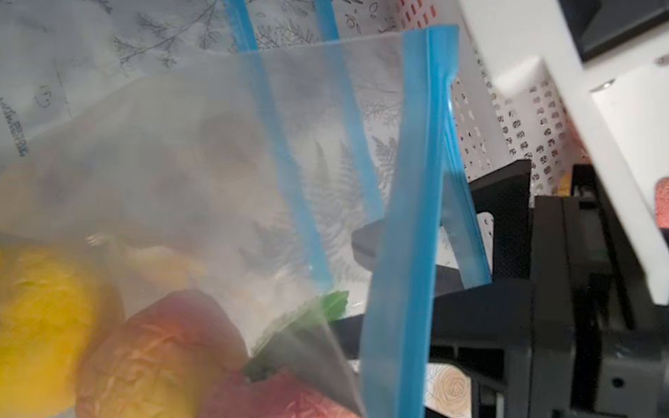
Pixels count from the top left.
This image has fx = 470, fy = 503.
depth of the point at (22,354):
0.237 m
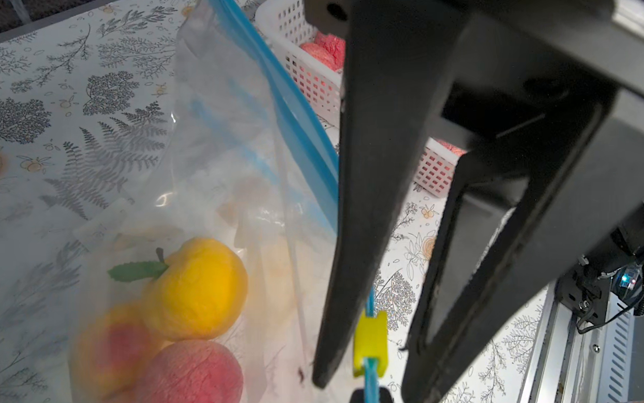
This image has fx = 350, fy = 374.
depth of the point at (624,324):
0.430 m
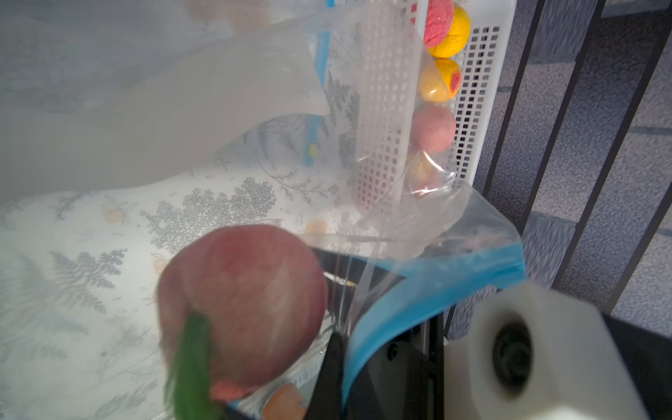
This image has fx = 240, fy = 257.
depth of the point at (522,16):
0.499 m
